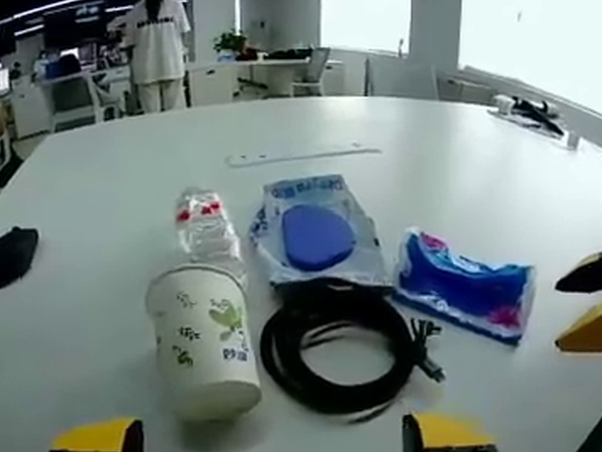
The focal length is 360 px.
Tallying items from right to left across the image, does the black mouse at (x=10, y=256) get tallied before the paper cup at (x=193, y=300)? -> no
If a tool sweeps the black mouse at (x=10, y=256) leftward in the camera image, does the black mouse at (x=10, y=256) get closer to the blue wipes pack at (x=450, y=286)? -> no
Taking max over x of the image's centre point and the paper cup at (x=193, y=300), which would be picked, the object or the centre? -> the centre
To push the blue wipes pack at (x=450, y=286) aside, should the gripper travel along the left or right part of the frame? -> right
